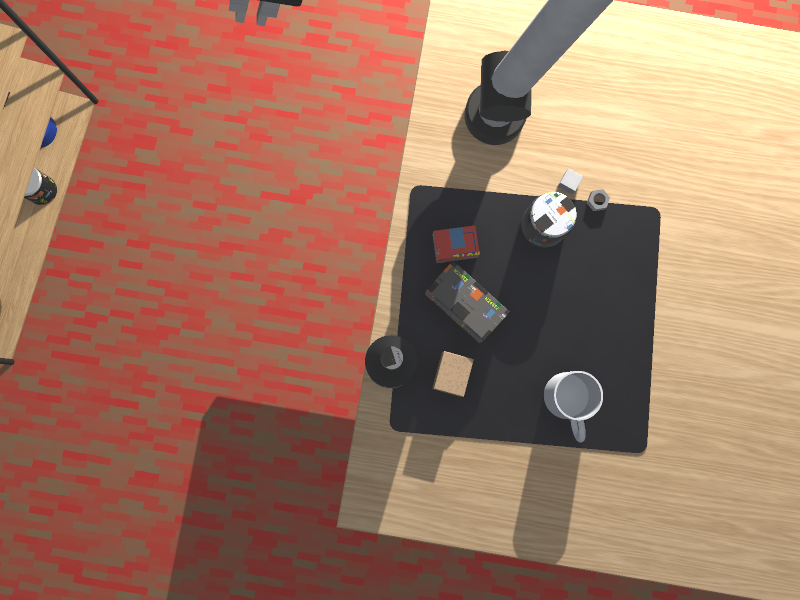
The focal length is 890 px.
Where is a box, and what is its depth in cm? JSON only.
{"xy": [466, 302], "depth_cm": 142.9}
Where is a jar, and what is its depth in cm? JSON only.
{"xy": [548, 219], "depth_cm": 142.5}
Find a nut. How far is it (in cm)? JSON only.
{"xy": [600, 194], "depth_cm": 151.7}
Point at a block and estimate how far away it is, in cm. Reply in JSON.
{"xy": [570, 181], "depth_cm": 150.2}
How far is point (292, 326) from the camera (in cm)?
218.2
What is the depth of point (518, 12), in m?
1.562
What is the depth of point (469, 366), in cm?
143.5
